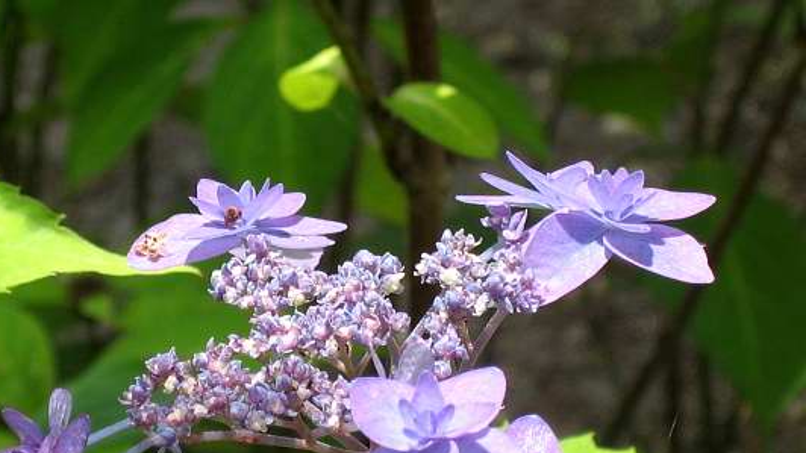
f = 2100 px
1. How far away does the flower cluster at (x=397, y=415) sit from the point where this was shot?
Options: 0.30 m | 1.06 m | 0.57 m | 1.99 m
0.30 m
